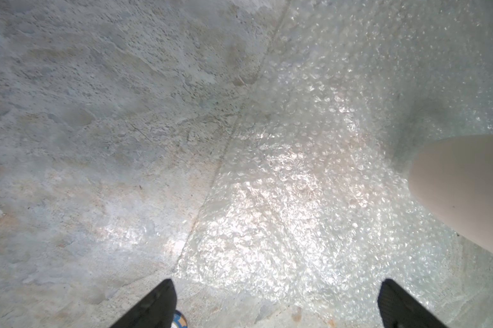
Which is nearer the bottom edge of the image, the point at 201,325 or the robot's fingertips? the point at 201,325
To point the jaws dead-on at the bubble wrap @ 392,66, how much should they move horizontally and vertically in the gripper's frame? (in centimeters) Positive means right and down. 11.9, -7.3
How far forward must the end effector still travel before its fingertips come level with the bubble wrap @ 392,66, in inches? 6.9
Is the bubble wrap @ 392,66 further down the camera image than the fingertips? no
